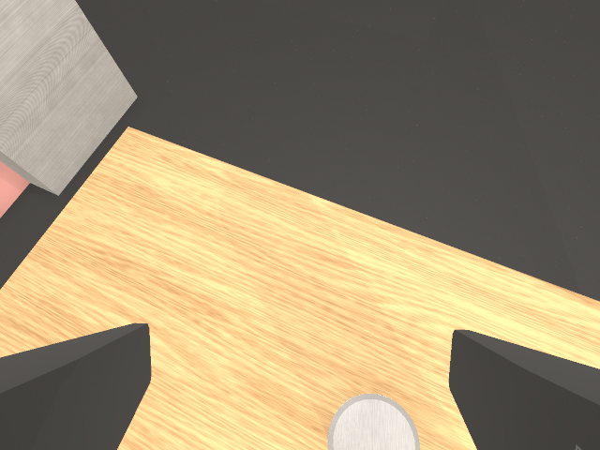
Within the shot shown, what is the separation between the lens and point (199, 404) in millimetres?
423

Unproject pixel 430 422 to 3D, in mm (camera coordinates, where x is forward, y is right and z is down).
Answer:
(395, 129, 195)

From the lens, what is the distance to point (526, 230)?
1.392 metres

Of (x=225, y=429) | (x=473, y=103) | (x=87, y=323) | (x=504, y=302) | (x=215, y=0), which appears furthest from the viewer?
(x=215, y=0)

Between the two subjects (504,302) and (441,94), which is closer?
(504,302)

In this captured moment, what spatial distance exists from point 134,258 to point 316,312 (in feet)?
0.788

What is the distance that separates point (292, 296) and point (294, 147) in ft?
4.078

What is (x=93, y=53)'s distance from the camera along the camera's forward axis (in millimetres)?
1557

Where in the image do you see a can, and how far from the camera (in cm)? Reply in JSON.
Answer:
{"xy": [372, 426], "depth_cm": 29.1}

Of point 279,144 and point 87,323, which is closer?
point 87,323

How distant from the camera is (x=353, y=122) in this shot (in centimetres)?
166.6

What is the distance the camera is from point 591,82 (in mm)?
1635

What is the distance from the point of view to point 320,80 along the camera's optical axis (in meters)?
1.785

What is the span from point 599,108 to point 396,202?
0.909 m

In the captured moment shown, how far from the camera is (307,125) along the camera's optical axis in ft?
5.522

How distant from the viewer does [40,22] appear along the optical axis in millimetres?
1337

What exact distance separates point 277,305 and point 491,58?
1.745 meters

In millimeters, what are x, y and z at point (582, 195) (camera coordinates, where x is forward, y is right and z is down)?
(1426, 1008, -105)
